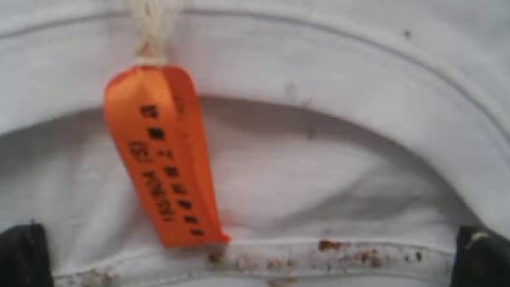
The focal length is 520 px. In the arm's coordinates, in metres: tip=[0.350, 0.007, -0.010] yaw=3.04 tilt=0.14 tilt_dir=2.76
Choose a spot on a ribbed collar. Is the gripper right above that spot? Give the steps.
Ribbed collar: at (335, 52)
Spot straight below the gripper: (249, 237)
Gap right in the picture ~ 0.019 m
Gap up in the picture ~ 0.045 m
Picture right, in the arm's axes = (cos(yaw), sin(yaw)) = (cos(3.04), sin(3.04)) = (-0.995, 0.101)
Picture up, in the arm's axes = (-sin(yaw), cos(yaw)) = (-0.101, -0.995)
Move = gap right * picture right + gap up * picture up = 0.019 * (-0.995, 0.101) + 0.045 * (-0.101, -0.995) = (-0.023, -0.043) m
New position = tip + move = (0.350, 0.007) + (-0.023, -0.043) = (0.327, -0.036) m
Length of the move = sqrt((-0.023)**2 + (-0.043)**2) = 0.049 m
Lined up (within 0.02 m)? 0.049 >= 0.02, so no
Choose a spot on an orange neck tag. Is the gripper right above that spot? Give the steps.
Orange neck tag: at (165, 158)
Spot straight below the gripper: (249, 237)
Gap right in the picture ~ -0.019 m
Gap up in the picture ~ 0.029 m
Picture right, in the arm's axes = (cos(yaw), sin(yaw)) = (cos(3.04), sin(3.04)) = (-0.995, 0.101)
Picture up, in the arm's axes = (-sin(yaw), cos(yaw)) = (-0.101, -0.995)
Move = gap right * picture right + gap up * picture up = -0.019 * (-0.995, 0.101) + 0.029 * (-0.101, -0.995) = (0.016, -0.031) m
New position = tip + move = (0.350, 0.007) + (0.016, -0.031) = (0.366, -0.024) m
Length of the move = sqrt(0.016**2 + (-0.031)**2) = 0.035 m
Lined up (within 0.02 m)? 0.035 >= 0.02, so no
